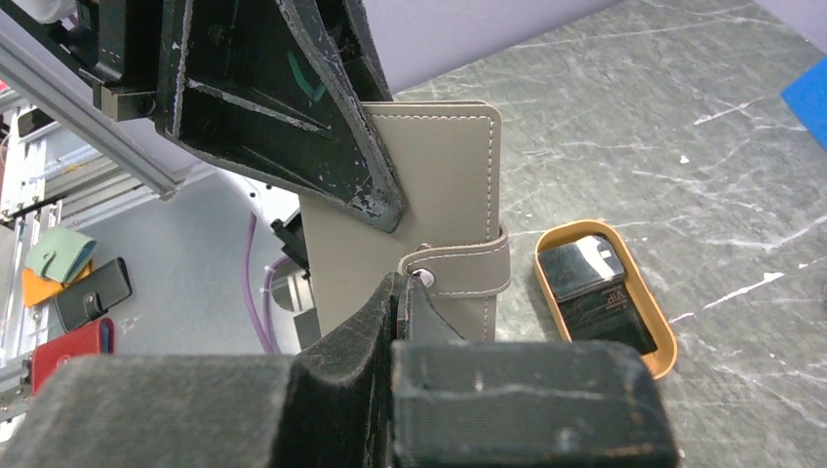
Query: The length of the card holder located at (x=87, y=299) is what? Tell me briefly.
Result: About 112 mm, I think.
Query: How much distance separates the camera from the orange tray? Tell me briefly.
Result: 514 mm, roughly.
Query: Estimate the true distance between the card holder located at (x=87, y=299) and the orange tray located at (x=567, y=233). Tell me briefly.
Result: Best guess: 686 mm.
